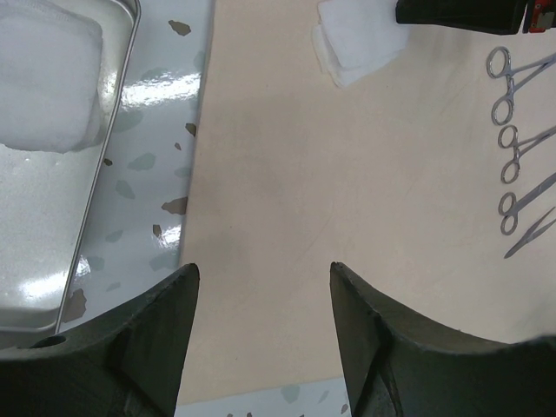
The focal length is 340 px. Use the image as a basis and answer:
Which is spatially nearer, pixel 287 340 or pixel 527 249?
pixel 287 340

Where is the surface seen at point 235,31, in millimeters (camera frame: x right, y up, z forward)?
(-30, 113, 212)

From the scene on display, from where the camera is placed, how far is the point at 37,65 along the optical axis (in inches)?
6.49

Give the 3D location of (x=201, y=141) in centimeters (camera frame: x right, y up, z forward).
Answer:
(-5.2, 4.5, 21.7)

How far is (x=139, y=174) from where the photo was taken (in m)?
0.21

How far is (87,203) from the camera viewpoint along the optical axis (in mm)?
199

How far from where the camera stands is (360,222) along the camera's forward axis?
0.29m

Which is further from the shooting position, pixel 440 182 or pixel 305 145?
pixel 440 182

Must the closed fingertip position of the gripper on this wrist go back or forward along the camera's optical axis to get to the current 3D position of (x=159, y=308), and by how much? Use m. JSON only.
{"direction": "back", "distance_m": 0.050}

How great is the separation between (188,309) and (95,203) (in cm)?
11.3

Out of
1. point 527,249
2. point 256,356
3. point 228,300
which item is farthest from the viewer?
point 527,249

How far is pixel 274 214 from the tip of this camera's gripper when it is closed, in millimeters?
106

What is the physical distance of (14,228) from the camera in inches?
7.31

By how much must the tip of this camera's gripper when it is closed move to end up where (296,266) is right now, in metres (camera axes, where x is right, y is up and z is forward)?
(0.019, -0.019, 0.122)

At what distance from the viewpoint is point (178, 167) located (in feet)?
0.72

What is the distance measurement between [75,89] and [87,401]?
16.6 centimetres

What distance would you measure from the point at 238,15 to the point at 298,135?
86 millimetres

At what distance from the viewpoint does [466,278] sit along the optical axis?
37.7 centimetres

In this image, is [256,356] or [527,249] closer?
[256,356]

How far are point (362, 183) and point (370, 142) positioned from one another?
3.4 cm

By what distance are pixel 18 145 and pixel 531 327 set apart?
0.60 meters

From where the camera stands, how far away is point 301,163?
0.829ft

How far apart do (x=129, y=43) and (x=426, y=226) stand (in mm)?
288

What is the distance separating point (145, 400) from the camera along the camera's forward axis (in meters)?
0.09

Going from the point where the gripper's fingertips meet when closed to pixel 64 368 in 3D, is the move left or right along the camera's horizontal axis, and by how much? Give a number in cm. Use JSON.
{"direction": "left", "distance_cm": 2.8}

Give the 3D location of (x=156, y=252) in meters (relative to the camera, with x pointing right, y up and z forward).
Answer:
(-0.084, -0.027, 0.224)

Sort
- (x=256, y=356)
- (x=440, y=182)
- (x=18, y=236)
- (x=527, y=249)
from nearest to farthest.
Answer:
(x=18, y=236) < (x=256, y=356) < (x=440, y=182) < (x=527, y=249)
